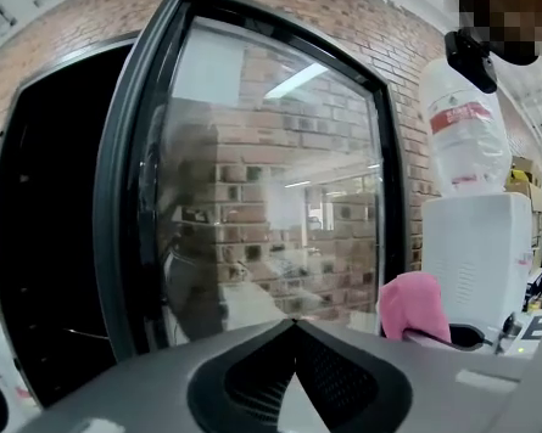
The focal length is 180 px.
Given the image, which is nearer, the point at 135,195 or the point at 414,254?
the point at 135,195

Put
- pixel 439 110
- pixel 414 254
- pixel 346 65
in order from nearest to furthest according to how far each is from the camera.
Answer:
pixel 346 65
pixel 439 110
pixel 414 254

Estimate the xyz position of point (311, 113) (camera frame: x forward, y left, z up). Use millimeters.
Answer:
(223, -50, 137)

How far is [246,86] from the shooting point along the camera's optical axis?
7.34 inches

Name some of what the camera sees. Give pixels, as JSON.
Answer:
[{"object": "glass", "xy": [269, 192]}, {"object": "dark panel", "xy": [51, 252]}]

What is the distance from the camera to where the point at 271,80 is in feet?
0.653

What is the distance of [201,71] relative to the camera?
16.2 cm

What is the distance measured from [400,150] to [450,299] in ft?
1.506

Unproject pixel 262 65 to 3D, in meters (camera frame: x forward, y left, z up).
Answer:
(0.193, 0.015, 0.186)

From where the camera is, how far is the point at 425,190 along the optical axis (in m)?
0.646

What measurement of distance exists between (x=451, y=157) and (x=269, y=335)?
0.638 metres

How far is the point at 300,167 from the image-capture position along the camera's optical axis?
21.4 cm

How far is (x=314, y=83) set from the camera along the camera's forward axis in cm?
22.3

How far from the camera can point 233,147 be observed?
0.180 meters

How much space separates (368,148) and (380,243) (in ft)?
0.510

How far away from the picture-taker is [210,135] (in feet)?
0.554

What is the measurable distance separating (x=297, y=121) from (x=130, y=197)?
193mm

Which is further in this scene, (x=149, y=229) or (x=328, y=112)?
(x=328, y=112)
